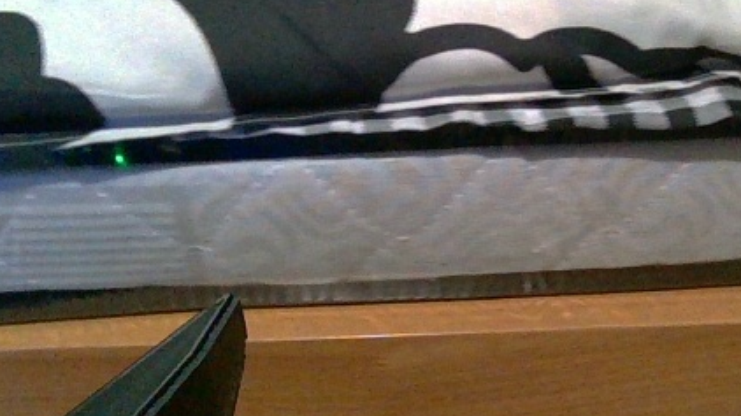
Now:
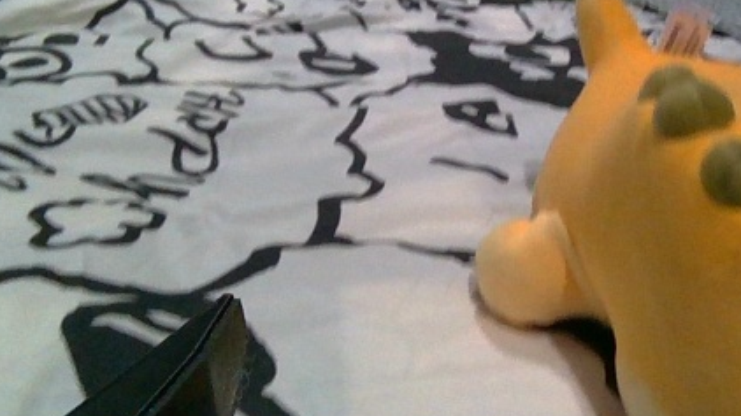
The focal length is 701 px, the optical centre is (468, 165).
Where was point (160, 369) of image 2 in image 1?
on the gripper
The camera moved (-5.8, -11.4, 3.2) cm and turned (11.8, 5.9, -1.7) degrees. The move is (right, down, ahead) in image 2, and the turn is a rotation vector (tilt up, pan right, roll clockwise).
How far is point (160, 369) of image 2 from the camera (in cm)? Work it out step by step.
In image 1: it moves with the camera, so can't triangulate
Depth by eye ≈ 8.2 cm
